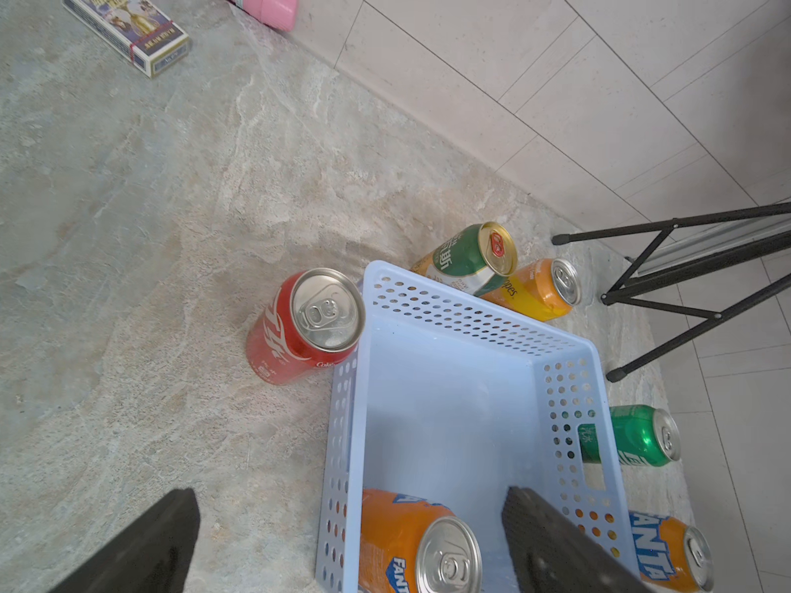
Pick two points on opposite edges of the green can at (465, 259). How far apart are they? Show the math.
True size ≈ 6.1 cm
Endpoints: (451, 238), (488, 292)
Apparent size = √((488 − 451)² + (292 − 238)²) = 65 px
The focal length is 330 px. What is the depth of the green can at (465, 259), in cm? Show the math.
Depth = focal length × true size / apparent size = 330 × 6.1 / 65 = 31.0 cm
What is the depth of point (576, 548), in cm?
6.6
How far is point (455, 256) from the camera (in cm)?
32.5
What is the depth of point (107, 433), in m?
0.230
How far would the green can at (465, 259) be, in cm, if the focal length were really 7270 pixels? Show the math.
Depth = focal length × true size / apparent size = 7270 × 6.1 / 65 = 682.3 cm
